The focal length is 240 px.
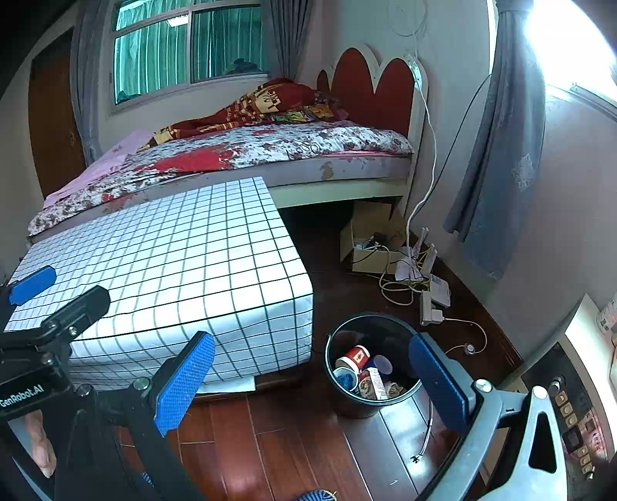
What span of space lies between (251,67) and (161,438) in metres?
2.599

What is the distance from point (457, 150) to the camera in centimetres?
73.3

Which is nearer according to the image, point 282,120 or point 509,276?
point 509,276

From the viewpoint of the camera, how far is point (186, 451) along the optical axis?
44.8 centimetres

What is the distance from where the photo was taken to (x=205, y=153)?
74.8 centimetres

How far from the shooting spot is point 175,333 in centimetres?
31.7

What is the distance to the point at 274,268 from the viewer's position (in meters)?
0.388

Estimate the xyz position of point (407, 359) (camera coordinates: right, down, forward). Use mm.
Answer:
(252, 244, 544)

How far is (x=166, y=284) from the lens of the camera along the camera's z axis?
36.2 cm

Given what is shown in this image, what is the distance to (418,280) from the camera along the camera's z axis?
0.923 m

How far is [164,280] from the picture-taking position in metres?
0.370

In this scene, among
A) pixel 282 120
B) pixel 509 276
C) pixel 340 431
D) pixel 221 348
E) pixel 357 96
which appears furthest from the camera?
pixel 282 120

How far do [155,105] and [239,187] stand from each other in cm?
182.6

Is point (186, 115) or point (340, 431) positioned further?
point (186, 115)

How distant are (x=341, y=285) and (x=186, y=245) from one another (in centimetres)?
65.8

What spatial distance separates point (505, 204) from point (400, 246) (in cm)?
52.8

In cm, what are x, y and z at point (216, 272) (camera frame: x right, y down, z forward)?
(-15.9, 1.2, 38.5)

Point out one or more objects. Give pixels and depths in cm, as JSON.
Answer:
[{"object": "bin", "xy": [336, 389], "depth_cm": 44.3}, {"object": "table", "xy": [174, 251], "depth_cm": 43.6}]
